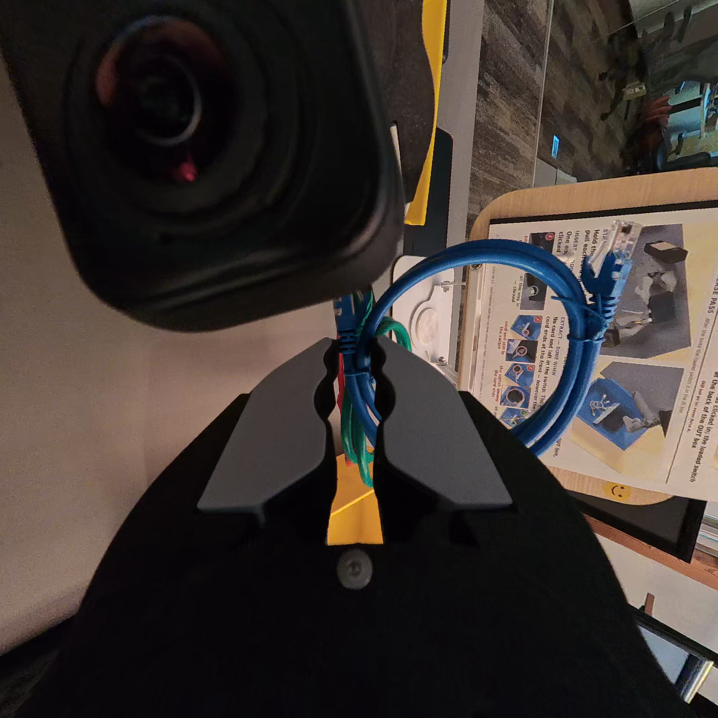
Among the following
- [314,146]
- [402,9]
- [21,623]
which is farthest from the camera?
[21,623]

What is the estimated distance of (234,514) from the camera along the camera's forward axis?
0.205 ft

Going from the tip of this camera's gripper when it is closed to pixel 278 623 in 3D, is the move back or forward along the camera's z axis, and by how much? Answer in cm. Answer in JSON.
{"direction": "back", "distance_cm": 10.1}

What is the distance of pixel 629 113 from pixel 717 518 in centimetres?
496.4

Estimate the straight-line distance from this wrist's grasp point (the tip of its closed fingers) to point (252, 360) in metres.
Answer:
0.22

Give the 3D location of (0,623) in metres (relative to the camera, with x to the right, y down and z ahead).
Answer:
(-0.278, 0.205, 0.233)

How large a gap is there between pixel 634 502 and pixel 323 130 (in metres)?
0.48

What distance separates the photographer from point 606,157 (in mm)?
3636

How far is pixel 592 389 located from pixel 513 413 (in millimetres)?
85

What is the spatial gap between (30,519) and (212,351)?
0.18 meters

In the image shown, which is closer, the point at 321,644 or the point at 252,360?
the point at 321,644

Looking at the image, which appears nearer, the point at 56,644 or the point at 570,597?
the point at 570,597

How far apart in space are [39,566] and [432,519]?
35.4 cm

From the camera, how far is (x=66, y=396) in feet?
0.77

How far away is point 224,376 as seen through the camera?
0.32 meters

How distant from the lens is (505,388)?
371mm

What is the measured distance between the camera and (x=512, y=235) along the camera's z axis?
1.094ft

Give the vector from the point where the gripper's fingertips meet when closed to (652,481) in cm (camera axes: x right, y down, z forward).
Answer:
(32.0, 14.0, 18.2)

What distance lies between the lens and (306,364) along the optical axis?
0.11m

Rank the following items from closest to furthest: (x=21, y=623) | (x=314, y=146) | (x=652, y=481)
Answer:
1. (x=314, y=146)
2. (x=21, y=623)
3. (x=652, y=481)

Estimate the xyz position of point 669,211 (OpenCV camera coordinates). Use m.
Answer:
(0.284, -0.135, 0.275)

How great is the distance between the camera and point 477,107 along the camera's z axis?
172.1 centimetres

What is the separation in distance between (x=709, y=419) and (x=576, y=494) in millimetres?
611

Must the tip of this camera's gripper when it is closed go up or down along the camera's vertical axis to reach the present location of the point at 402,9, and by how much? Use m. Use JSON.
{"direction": "up", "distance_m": 0.084}

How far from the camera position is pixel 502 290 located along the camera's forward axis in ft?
1.15

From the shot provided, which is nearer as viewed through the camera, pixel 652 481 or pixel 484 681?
pixel 484 681

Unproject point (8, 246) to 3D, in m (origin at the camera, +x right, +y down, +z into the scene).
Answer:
(-0.237, -0.076, 0.203)
